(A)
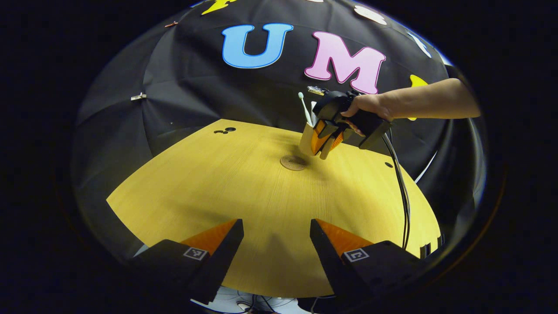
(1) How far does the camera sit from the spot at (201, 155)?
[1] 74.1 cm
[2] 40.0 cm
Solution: [2]
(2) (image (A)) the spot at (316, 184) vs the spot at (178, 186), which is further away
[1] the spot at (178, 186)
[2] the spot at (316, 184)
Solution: [2]
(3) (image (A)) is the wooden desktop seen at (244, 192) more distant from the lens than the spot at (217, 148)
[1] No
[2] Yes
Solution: [1]
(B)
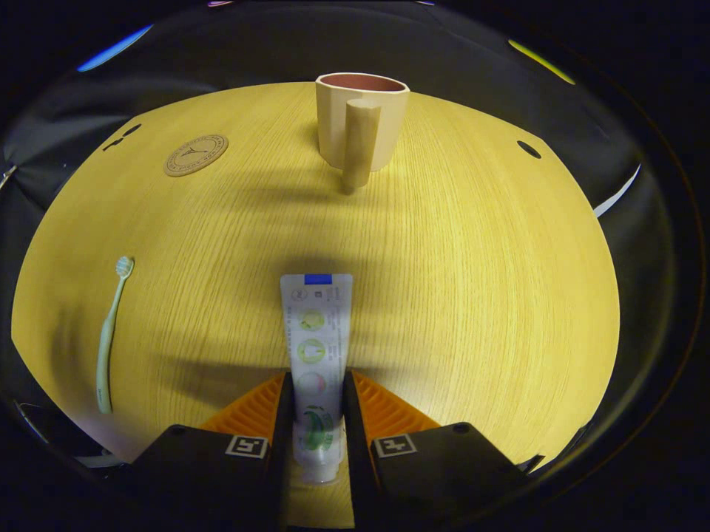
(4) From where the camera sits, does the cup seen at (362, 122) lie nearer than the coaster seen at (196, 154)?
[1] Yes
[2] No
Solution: [1]
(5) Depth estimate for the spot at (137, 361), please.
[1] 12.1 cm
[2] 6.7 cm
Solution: [1]
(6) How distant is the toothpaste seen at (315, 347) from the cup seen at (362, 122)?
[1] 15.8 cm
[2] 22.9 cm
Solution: [1]
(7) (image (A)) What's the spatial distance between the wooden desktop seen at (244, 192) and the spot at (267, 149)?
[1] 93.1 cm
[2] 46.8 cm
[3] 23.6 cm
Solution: [3]
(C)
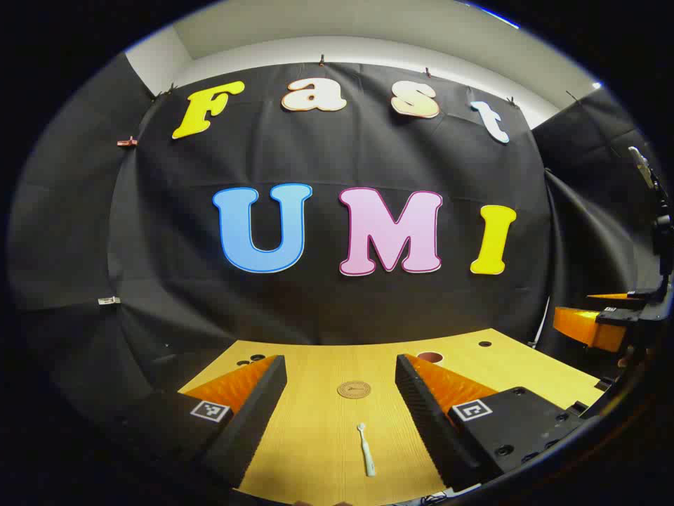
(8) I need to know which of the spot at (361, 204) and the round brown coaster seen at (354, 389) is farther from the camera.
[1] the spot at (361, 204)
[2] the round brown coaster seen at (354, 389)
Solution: [1]
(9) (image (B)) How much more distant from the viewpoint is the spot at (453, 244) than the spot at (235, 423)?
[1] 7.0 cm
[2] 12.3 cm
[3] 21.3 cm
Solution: [2]
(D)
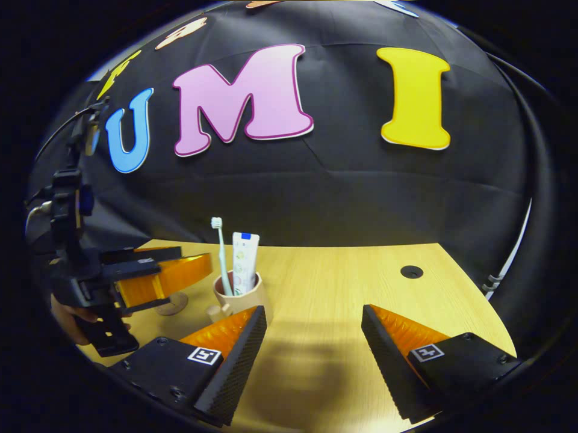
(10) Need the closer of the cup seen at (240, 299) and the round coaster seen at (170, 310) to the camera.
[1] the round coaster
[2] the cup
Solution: [2]
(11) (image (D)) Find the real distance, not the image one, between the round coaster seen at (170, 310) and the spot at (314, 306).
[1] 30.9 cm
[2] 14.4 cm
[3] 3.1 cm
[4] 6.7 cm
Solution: [1]
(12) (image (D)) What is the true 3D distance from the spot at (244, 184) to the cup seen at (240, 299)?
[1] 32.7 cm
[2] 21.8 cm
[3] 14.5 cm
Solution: [1]
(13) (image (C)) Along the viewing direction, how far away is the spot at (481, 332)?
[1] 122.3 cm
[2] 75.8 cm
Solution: [2]
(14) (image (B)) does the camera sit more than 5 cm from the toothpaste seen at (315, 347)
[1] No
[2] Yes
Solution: [2]
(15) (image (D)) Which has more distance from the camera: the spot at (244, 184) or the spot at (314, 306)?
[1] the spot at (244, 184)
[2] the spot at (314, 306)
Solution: [1]
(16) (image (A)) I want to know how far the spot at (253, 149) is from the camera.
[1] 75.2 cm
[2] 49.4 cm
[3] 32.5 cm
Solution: [2]
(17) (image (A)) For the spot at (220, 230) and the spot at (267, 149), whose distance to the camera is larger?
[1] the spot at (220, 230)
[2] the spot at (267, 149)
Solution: [2]
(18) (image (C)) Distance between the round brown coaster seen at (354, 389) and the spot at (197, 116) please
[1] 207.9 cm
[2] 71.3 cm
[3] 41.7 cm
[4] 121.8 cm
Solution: [4]
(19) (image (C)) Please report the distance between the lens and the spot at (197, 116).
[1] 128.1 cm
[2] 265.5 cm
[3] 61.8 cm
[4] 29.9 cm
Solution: [3]
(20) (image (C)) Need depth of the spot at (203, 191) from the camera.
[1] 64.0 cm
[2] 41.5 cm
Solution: [1]
